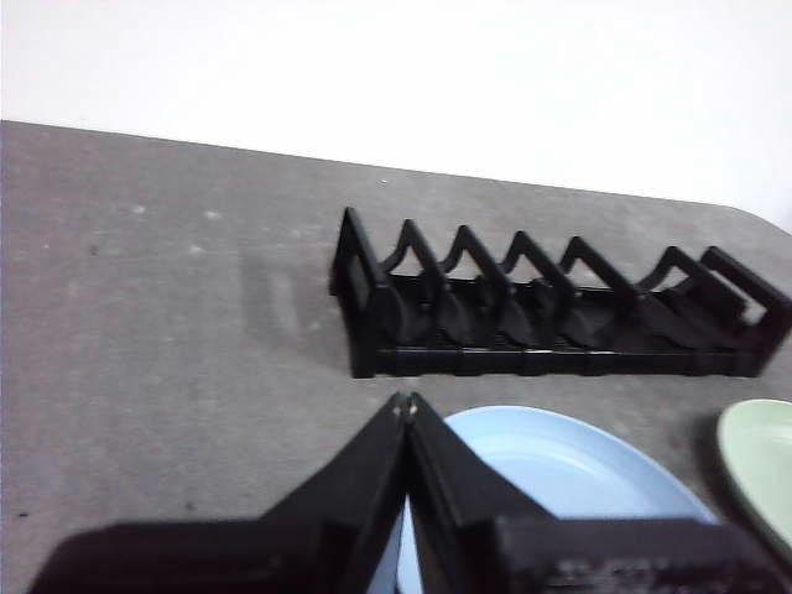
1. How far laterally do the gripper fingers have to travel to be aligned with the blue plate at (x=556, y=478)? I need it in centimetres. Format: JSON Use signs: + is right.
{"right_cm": 9.5}
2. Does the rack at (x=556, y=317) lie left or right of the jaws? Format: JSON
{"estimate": "right"}
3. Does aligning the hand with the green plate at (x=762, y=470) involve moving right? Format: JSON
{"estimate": true}
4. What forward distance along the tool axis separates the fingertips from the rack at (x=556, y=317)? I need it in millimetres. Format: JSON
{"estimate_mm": 291}
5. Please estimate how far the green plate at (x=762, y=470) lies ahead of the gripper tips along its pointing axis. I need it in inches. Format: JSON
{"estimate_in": 9.0}
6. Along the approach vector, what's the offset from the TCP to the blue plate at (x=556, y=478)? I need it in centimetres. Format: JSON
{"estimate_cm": 17.9}
